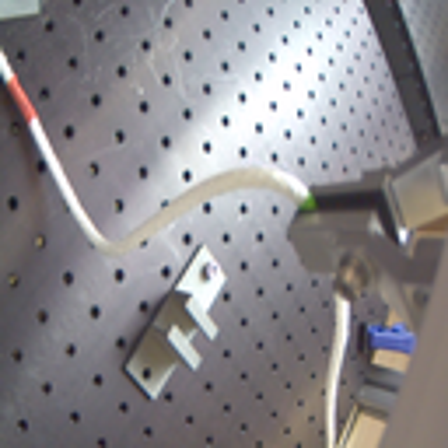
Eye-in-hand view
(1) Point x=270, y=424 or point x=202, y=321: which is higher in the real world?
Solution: point x=202, y=321
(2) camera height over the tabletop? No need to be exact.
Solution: ~9 inches
